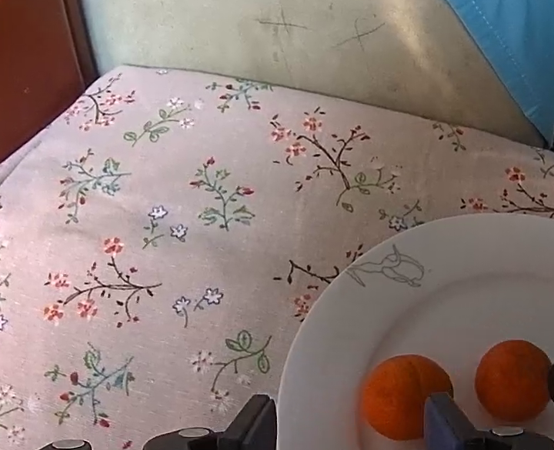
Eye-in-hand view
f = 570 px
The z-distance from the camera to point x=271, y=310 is 25.1 cm.
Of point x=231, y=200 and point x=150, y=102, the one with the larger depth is point x=150, y=102.
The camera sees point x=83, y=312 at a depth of 25.9 cm.
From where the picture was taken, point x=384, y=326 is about 23.1 cm away.
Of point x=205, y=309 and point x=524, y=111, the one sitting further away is point x=524, y=111.
